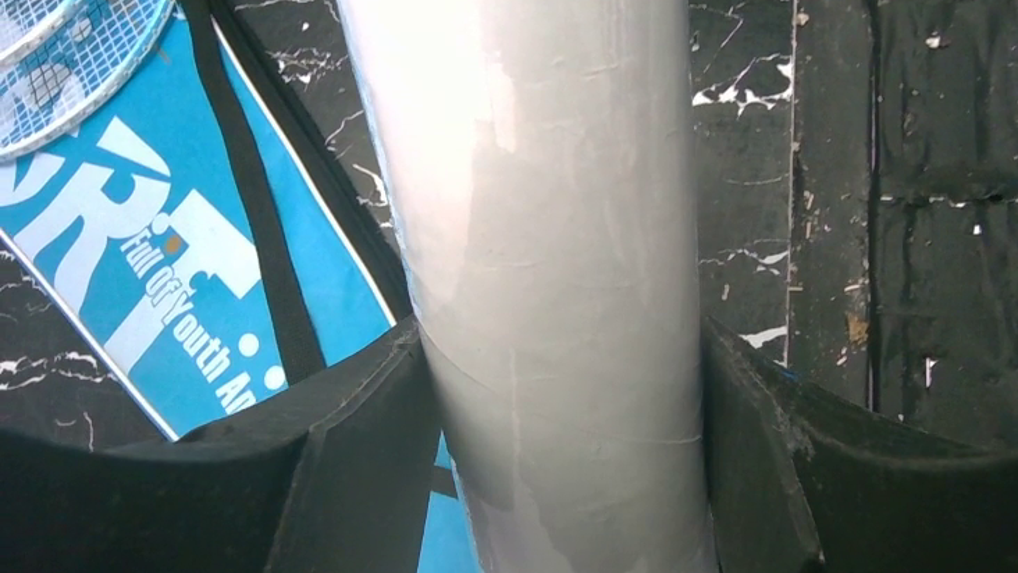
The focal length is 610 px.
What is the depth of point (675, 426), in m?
0.110
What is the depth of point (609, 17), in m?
0.086
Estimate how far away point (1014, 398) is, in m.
0.237
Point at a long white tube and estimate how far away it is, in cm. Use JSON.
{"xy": [513, 10], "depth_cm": 8.3}
